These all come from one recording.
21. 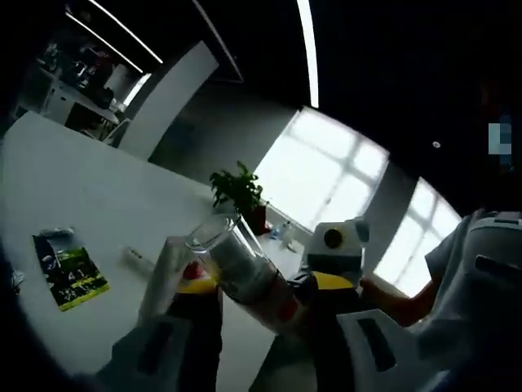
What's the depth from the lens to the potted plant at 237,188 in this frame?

1.09 meters

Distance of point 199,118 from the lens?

3.07 meters

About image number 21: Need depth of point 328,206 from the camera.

2.43 meters

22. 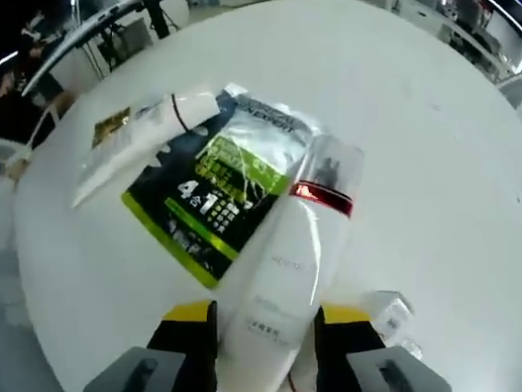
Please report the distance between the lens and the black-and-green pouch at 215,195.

0.16 meters

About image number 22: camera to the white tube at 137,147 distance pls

0.16 meters

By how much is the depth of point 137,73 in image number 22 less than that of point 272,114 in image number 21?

2.54 meters

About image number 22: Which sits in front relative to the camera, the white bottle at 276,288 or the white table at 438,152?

the white bottle

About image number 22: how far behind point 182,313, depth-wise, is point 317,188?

0.04 meters

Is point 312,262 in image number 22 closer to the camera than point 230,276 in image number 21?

no

